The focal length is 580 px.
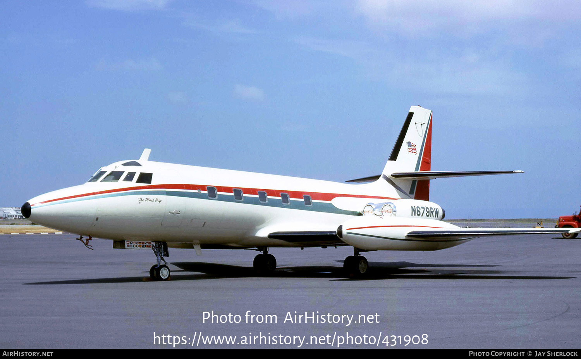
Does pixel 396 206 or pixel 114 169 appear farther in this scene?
pixel 396 206

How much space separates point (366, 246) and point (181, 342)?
9421 millimetres

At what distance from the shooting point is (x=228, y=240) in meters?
16.8

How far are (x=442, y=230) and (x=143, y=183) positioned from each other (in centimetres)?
812

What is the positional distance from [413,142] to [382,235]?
734 centimetres

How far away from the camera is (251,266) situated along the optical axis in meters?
21.7

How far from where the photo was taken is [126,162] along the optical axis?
14.8 metres

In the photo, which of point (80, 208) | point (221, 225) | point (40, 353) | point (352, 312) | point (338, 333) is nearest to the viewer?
point (40, 353)

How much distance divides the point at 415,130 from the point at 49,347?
1785cm

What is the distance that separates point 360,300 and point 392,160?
1133 cm

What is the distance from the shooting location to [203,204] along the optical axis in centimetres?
1547

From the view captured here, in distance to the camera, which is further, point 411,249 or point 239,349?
point 411,249

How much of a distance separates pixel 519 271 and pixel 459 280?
373 centimetres

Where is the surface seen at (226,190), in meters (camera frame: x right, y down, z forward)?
(-1.78, 0.30, 16.09)

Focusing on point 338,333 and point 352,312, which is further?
point 352,312

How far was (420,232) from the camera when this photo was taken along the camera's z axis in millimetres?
15844

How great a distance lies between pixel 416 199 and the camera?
22016 millimetres

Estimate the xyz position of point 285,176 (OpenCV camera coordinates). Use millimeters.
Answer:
(-154, -80, 18484)

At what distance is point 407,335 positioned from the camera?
727cm

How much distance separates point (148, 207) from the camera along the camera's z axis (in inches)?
567

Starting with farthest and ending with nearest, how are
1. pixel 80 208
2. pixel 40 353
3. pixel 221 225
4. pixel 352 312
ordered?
pixel 221 225 → pixel 80 208 → pixel 352 312 → pixel 40 353

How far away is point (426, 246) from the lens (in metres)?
16.7

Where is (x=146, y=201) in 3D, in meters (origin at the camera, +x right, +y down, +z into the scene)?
(-3.56, 0.54, 14.40)
